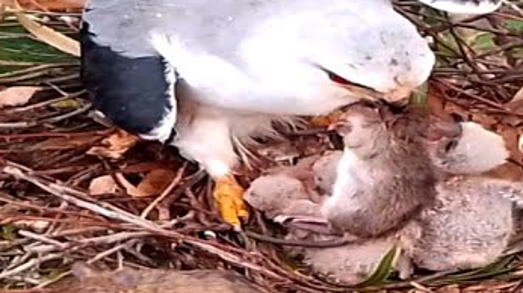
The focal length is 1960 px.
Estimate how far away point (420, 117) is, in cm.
82.8
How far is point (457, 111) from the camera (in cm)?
83.8
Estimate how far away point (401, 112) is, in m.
0.819
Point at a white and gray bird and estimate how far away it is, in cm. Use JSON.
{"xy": [245, 12], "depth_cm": 82.0}
